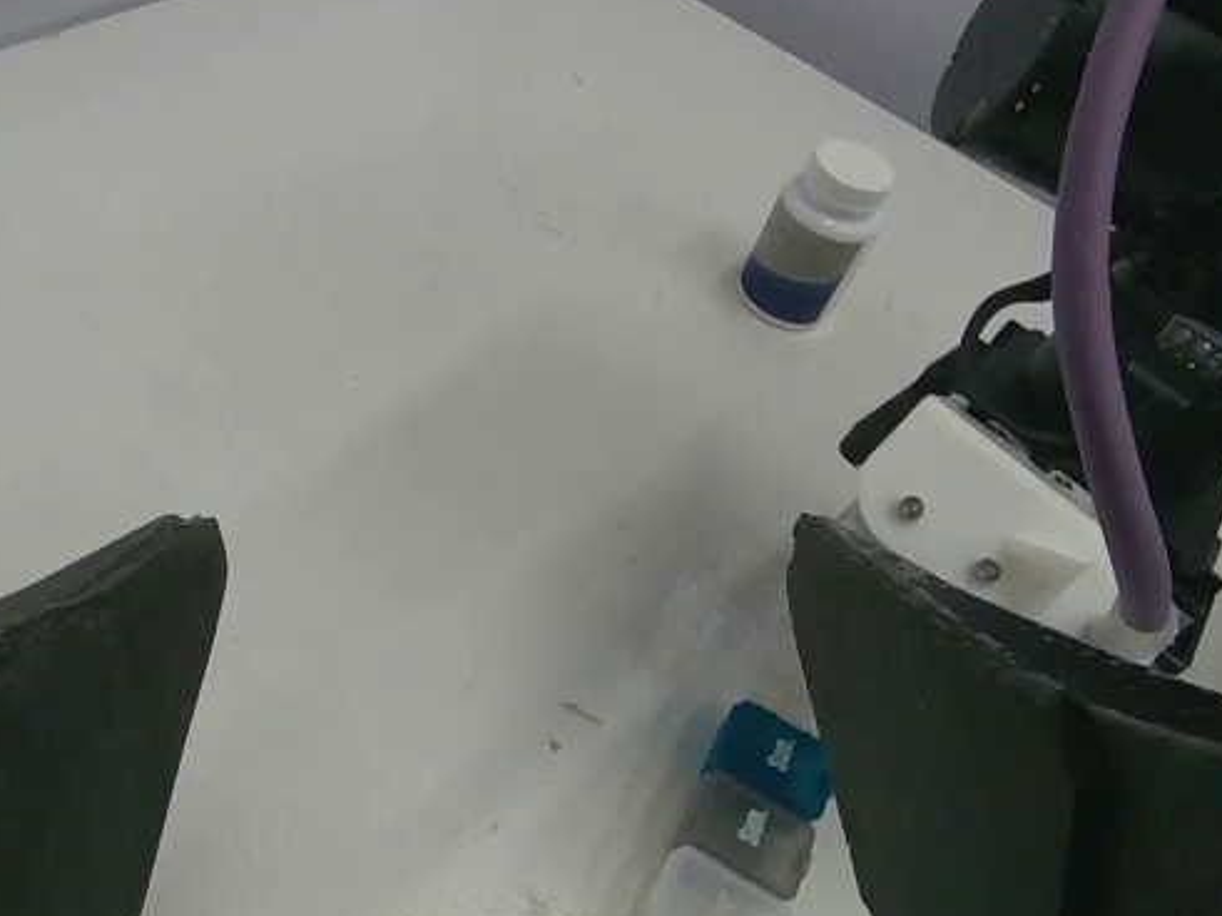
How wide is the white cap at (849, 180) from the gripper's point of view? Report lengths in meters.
Probably around 0.038 m.
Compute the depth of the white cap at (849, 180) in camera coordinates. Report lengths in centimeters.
It's 43.9 cm away.
